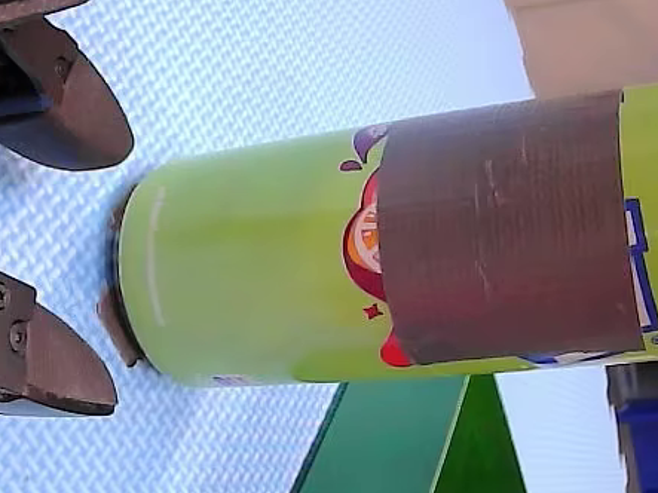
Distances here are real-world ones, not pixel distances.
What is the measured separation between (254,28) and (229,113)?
0.036 metres

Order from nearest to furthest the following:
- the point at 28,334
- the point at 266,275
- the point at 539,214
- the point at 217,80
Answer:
the point at 28,334 → the point at 539,214 → the point at 266,275 → the point at 217,80

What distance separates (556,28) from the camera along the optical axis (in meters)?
2.297

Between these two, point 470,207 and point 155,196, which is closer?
point 470,207

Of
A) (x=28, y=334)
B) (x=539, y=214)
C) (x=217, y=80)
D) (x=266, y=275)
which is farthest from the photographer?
(x=217, y=80)

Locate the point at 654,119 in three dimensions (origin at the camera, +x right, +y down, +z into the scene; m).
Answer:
(0.061, -0.023, 0.173)

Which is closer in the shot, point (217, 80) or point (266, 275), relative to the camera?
point (266, 275)

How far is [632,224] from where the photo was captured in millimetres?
169

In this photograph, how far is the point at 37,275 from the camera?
0.655ft

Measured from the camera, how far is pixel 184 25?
0.861 ft

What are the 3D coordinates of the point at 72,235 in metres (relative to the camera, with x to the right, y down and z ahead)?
(-0.055, -0.002, 0.212)

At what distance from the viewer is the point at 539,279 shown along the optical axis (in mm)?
178

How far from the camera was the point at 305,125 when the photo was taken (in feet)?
1.049

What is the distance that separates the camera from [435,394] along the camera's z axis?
0.981 ft

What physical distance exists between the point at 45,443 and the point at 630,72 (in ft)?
7.475

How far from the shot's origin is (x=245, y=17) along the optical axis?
0.294 metres

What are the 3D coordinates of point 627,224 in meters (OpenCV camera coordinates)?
(0.053, -0.004, 0.170)

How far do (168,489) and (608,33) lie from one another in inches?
87.29

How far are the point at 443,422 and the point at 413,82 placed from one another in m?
0.178

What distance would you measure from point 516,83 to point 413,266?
16.61 inches

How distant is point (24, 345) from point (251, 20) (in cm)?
20.0

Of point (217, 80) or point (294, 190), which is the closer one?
point (294, 190)

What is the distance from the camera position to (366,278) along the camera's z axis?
0.629 ft
